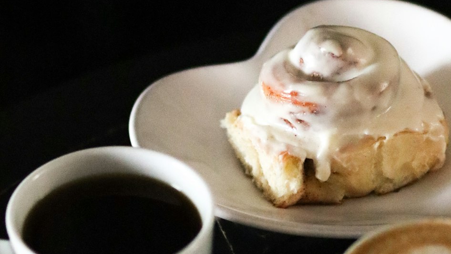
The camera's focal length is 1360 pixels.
How far would I have to move to get from the black coffee in mug near (112, 222) to the cinnamon roll near (336, 121) in a straight line?
13 cm
I need to know which of the spot at pixel (317, 15) and the cinnamon roll is farther from the camera.
the spot at pixel (317, 15)
Is the spot at pixel (1, 138) nearer the camera than the black coffee in mug, or is it the reverse?
the black coffee in mug
